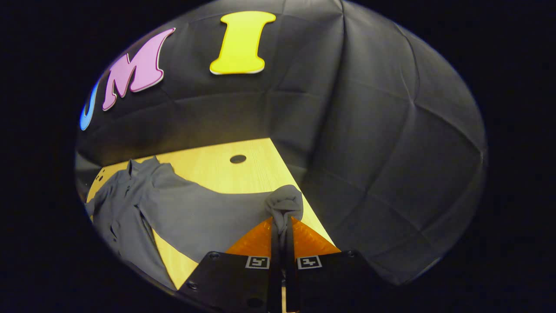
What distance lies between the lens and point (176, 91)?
0.29m

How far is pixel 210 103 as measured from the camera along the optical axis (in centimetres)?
37.4

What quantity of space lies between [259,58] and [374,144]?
448mm

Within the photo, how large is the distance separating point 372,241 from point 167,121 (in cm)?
90.0

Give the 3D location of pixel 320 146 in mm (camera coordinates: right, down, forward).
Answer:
(164, -60, 524)

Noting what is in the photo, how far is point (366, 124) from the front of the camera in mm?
347

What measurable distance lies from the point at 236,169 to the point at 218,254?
0.32 m

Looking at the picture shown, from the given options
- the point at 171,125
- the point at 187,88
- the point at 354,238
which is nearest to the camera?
the point at 187,88

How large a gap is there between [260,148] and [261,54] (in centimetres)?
35.8

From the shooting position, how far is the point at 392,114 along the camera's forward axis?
0.901ft

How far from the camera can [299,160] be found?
2.029 ft

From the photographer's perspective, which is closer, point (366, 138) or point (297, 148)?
point (366, 138)

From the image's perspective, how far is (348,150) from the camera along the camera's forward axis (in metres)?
0.42

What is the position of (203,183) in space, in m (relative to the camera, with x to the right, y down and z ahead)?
(-0.188, 0.067, 0.311)

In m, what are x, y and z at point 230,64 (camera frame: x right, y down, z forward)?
(-0.140, -0.316, 0.296)

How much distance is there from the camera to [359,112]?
35.6cm

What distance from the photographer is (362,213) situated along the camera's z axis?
0.40 m

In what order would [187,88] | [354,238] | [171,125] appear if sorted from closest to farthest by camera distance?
[187,88] → [171,125] → [354,238]

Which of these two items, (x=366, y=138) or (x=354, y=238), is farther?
(x=354, y=238)

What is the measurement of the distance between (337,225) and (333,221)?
1.04 inches

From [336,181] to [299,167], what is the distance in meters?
0.21

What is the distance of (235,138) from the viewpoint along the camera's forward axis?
0.51 metres
